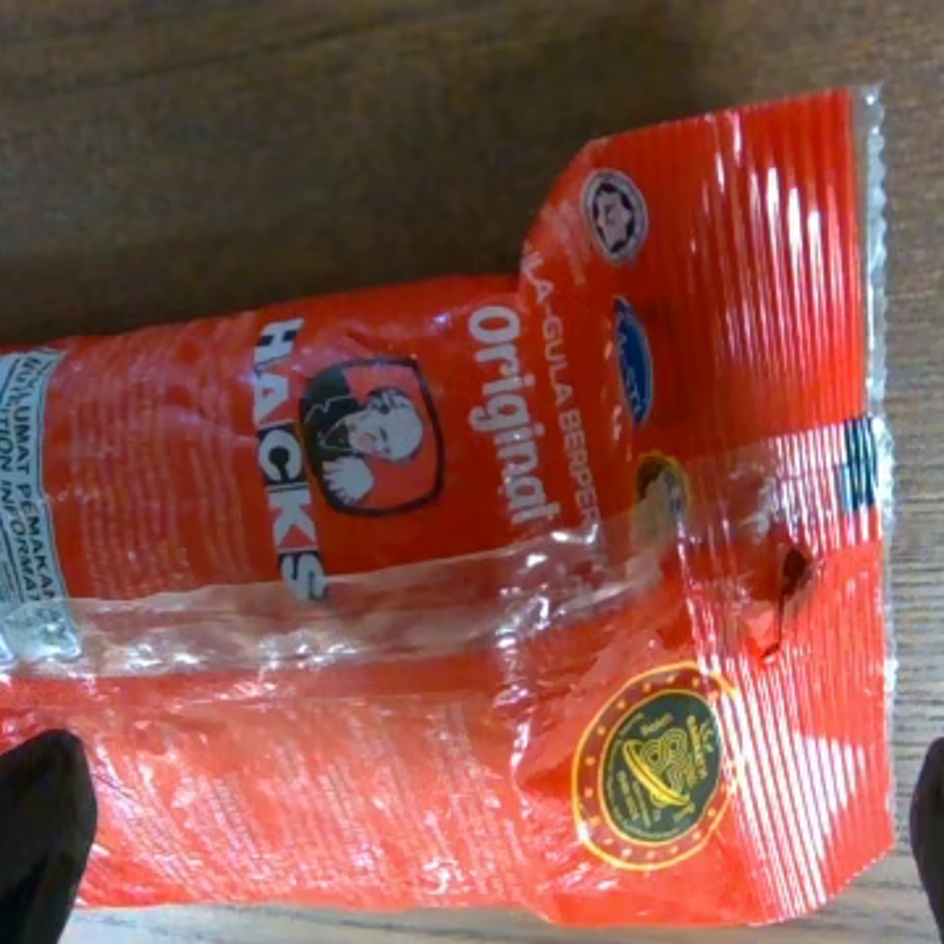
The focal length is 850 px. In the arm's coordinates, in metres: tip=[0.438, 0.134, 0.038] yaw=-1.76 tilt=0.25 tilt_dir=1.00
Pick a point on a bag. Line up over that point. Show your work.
Bag: at (410, 551)
Going straight down, the gripper lands at: (512, 736)
Offset right in the image ≈ -0.013 m
Offset up in the image ≈ 0.023 m
Image right, in the arm's axes = (cos(yaw), sin(yaw)) = (cos(-1.76), sin(-1.76)) = (-0.188, -0.982)
Image up, in the arm's axes = (-sin(yaw), cos(yaw)) = (0.982, -0.188)
Move = offset right × image right + offset up × image up = -0.013 × (-0.188, -0.982) + 0.023 × (0.982, -0.188) = (0.025, 0.008) m
New position = tip + move = (0.438, 0.134) + (0.025, 0.008) = (0.463, 0.142) m
Distance to move = √(0.025² + 0.008²) = 0.026 m
Lined up to begin with (within 0.02 m)? 0.026 ≥ 0.02, so no
